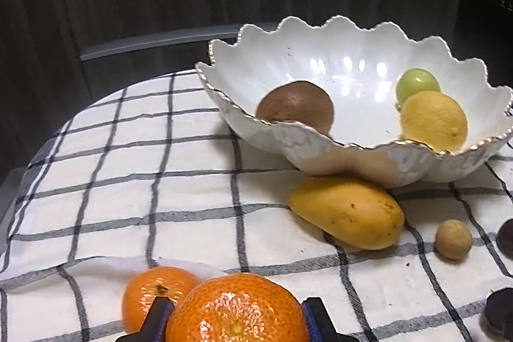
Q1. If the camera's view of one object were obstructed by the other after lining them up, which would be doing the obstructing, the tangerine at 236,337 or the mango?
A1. the tangerine

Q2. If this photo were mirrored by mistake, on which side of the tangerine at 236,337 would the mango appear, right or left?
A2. left

